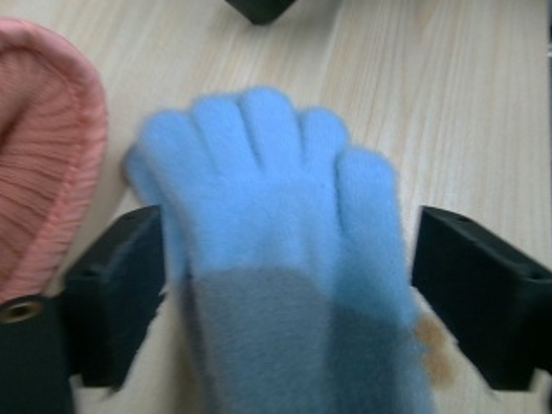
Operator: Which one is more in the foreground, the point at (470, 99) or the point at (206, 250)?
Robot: the point at (206, 250)
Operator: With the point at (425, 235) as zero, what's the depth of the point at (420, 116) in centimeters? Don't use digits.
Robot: seven centimetres
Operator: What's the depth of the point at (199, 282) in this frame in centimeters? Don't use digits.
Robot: eleven centimetres
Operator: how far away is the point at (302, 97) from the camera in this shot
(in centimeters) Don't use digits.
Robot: sixteen centimetres
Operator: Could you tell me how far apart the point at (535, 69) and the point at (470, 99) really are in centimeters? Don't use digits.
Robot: five centimetres
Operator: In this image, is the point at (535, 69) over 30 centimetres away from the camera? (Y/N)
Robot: N
